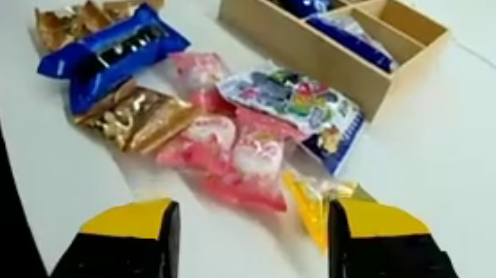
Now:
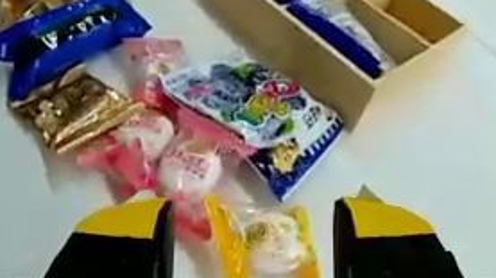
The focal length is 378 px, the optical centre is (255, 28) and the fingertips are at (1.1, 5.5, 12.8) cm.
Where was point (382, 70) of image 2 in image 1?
[392, 68]
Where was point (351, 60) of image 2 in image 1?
[368, 60]
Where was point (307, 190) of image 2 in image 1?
[351, 167]
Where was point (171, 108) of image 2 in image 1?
[227, 109]
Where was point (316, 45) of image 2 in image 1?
[336, 50]
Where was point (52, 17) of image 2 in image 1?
[100, 37]
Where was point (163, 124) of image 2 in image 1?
[227, 122]
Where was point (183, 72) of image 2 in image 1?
[231, 79]
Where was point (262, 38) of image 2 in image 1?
[285, 48]
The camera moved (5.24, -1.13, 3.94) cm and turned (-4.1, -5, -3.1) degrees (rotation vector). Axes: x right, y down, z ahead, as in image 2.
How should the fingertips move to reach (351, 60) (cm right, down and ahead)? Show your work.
In image 1: (368, 60)
Lens distortion: small
Corrected for the turn = (368, 60) rotated by (4.1, 5, 3.1) degrees = (403, 41)
Disparity in x = 403 - 351 = 52 px
Pixels from centre = 403 - 255 = 148 px
Depth = (focal length * move right - pixels from centre * move ahead) / disparity = (378 * 5.24 - 148 * 3.94) / 52 = (1980.72 - 583.12) / 52 = 1397.6 / 52 = 26.9 cm
Right of the camera ~ 7.1 cm
Down from the camera ~ 2.3 cm
From the fingertips = (right, down, depth) - fingertips = (7.1, 2.3, 26.9) - (1.1, 5.5, 12.8) = (6.0, -3.2, 14.1) cm
Between the fingers? no
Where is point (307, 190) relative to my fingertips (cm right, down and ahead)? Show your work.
In image 1: (351, 167)
Lens distortion: large, but it mostly cancels out here
Corrected for the turn = (351, 167) rotated by (4.1, 5, 3.1) degrees = (377, 146)
Disparity in x = 377 - 307 = 70 px
Pixels from centre = 377 - 255 = 122 px
Depth = (focal length * move right - pixels from centre * move ahead) / disparity = (378 * 5.24 - 122 * 3.94) / 70 = (1980.72 - 480.68) / 70 = 1500.04 / 70 = 21.4 cm
Right of the camera ~ 3.2 cm
Down from the camera ~ 9.8 cm
From the fingertips = (right, down, depth) - fingertips = (3.2, 9.8, 21.4) - (1.1, 5.5, 12.8) = (2.1, 4.3, 8.6) cm
Between the fingers? no
